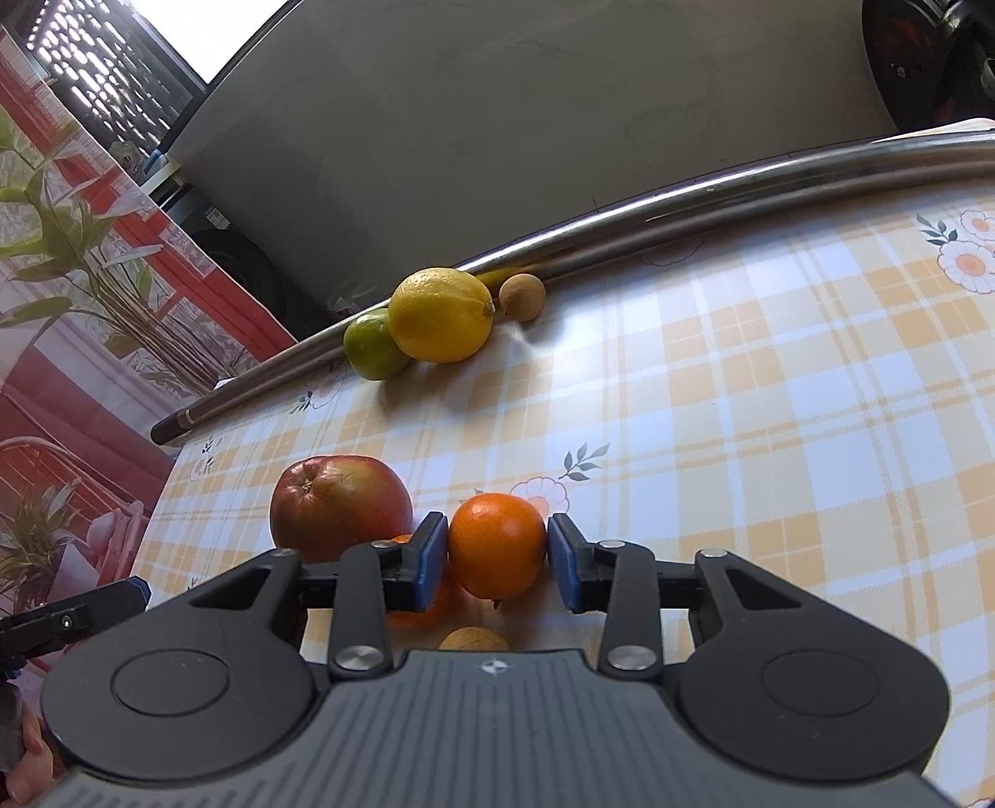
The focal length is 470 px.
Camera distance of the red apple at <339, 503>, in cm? Depth: 18.0 cm.
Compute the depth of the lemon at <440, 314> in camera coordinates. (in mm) Somewhere near 242 mm.
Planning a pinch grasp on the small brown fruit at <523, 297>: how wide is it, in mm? Best guess: 27 mm.
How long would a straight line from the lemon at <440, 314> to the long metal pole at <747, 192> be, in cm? ~18.1 cm
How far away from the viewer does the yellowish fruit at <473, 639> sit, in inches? 5.4 in or so.
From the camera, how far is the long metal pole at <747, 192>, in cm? 20.2 cm.
